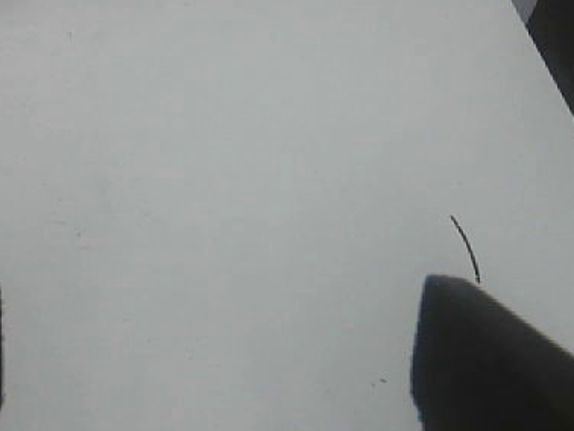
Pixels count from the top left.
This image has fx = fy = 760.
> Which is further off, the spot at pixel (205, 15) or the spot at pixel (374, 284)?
the spot at pixel (205, 15)
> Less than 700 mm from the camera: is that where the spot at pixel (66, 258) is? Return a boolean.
true
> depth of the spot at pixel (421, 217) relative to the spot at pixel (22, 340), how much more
approximately 75 mm
